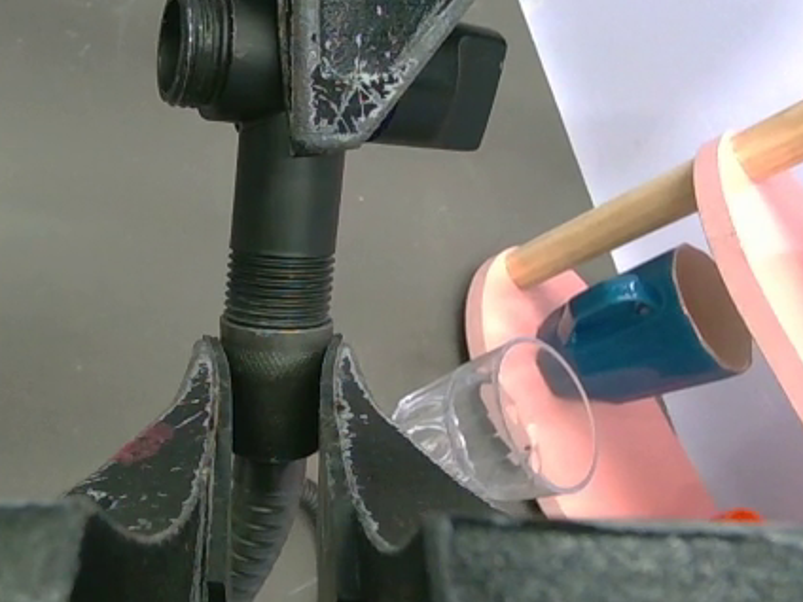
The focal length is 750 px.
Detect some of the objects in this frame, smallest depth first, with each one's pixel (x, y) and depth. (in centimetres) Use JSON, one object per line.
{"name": "blue mug", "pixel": [671, 322], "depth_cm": 42.0}
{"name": "clear drinking glass", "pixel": [514, 423], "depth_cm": 44.1}

